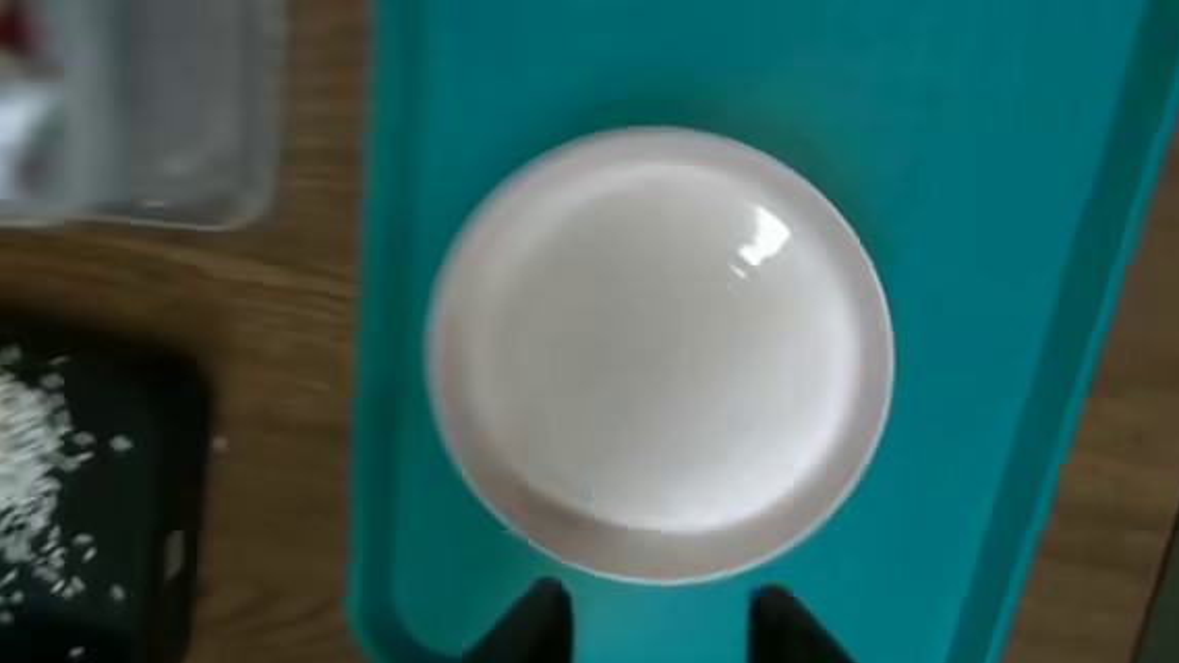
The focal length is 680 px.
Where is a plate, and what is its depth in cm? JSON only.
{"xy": [662, 353], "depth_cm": 28.8}
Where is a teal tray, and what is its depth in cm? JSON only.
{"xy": [1034, 249], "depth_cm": 28.2}
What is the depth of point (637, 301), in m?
0.283
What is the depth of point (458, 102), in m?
0.267
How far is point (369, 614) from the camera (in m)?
0.315
